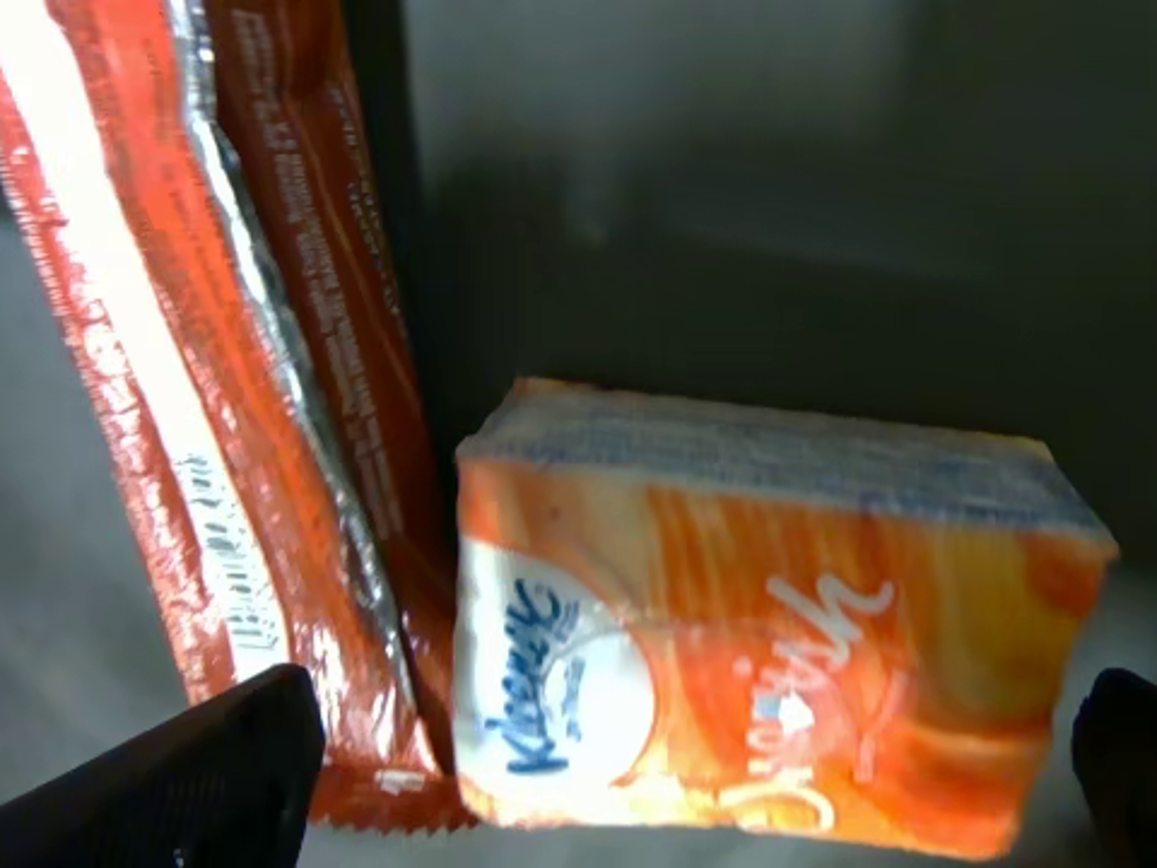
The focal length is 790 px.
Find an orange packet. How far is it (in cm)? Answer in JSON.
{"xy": [779, 591], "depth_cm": 8.4}
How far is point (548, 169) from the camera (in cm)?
9.4
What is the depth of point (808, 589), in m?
0.084
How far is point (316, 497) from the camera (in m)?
0.095
